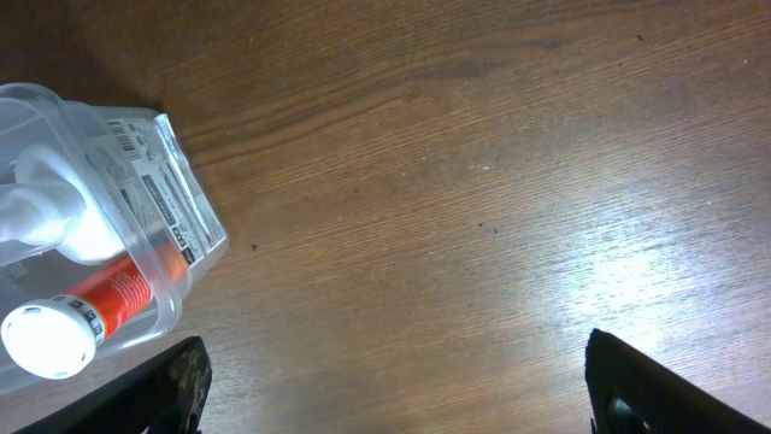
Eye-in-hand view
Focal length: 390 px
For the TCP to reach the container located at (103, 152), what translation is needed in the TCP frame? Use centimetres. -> 13.6cm left / 2.1cm up / 11.1cm forward.
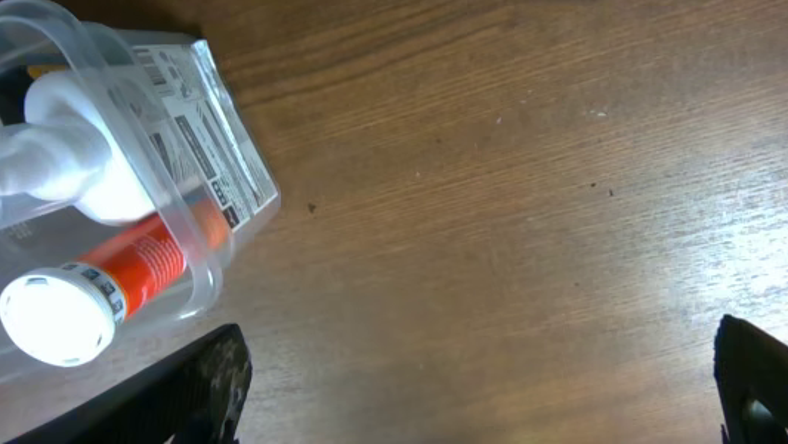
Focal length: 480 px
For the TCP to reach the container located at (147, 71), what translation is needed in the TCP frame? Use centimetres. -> 13.5cm left / 2.8cm up / 12.9cm forward.
